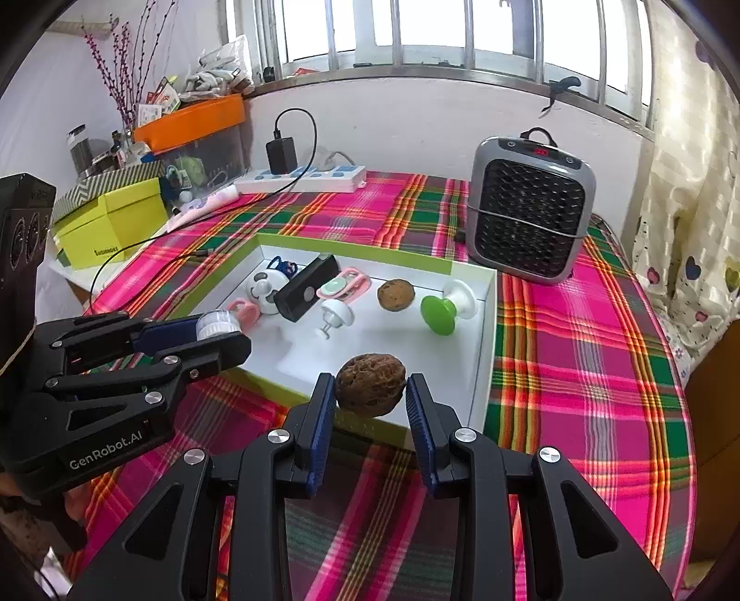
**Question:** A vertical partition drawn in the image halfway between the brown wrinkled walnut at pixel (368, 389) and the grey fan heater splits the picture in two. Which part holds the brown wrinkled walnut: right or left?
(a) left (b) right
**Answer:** (a)

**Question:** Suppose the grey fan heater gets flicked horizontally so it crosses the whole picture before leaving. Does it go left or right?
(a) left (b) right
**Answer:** (a)

